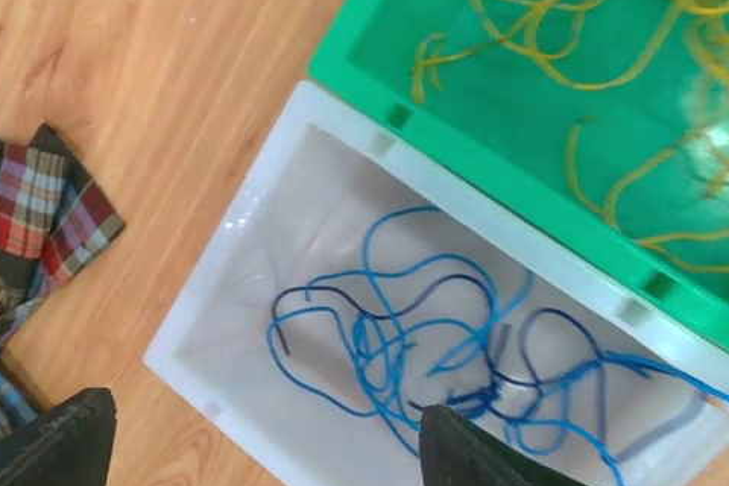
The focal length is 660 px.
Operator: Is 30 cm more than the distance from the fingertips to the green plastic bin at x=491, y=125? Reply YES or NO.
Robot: YES
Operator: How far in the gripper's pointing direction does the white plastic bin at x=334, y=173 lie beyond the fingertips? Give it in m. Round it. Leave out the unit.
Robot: 0.13
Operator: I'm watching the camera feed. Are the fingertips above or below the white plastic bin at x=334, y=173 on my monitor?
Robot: below
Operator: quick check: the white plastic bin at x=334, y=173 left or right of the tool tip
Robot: right
